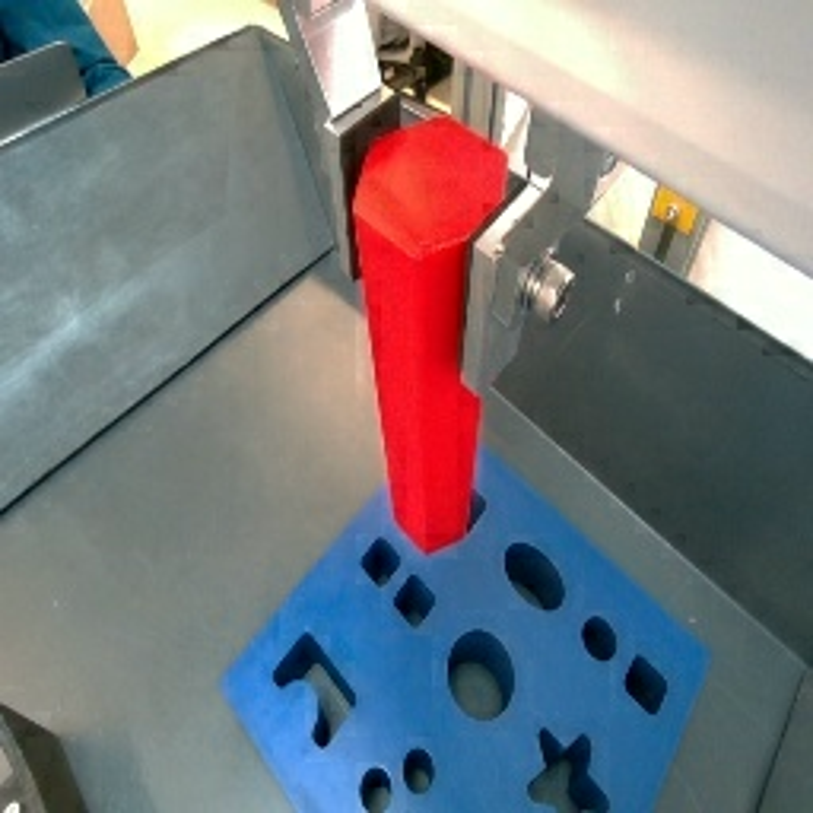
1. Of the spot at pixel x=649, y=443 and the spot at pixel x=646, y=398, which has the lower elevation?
The spot at pixel x=649, y=443.
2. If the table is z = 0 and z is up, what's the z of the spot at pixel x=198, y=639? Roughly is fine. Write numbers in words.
Zero millimetres.
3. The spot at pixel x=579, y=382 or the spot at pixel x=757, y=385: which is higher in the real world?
The spot at pixel x=757, y=385.
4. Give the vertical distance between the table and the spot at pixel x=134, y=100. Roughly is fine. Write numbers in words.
One hundred forty-five millimetres.
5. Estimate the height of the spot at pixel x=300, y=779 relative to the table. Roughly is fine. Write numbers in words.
Forty-nine millimetres.
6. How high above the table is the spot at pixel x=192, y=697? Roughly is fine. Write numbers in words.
Zero millimetres.
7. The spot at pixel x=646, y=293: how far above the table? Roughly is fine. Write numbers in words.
One hundred forty-nine millimetres.
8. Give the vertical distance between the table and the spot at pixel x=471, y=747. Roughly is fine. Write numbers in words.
Forty-nine millimetres.
